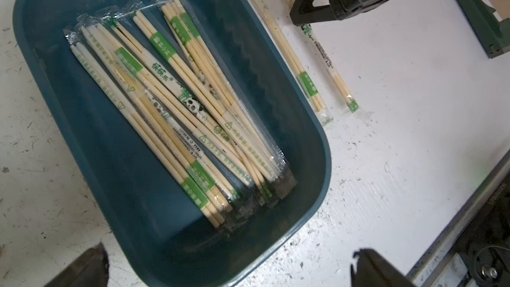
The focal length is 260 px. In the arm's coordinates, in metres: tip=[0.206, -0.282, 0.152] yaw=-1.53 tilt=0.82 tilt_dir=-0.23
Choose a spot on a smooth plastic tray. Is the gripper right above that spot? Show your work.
Smooth plastic tray: at (190, 263)
Where the gripper would land: (187, 228)
Error right in the picture ~ 0.002 m
Error up in the picture ~ -0.023 m
Picture right, in the arm's axes = (cos(yaw), sin(yaw)) = (cos(-1.53), sin(-1.53)) = (0.041, -0.999)
Picture up, in the arm's axes = (-sin(yaw), cos(yaw)) = (0.999, 0.041)
Move = error right * picture right + error up * picture up = 0.002 * (0.041, -0.999) + (-0.023) * (0.999, 0.041) = (-0.023, -0.003) m
Goal = tip + move = (0.206, -0.282) + (-0.023, -0.003) = (0.183, -0.285) m
Length of the move = sqrt((-0.023)**2 + (-0.003)**2) = 0.023 m
Lined up (within 0.02 m)? 0.023 >= 0.02, so no
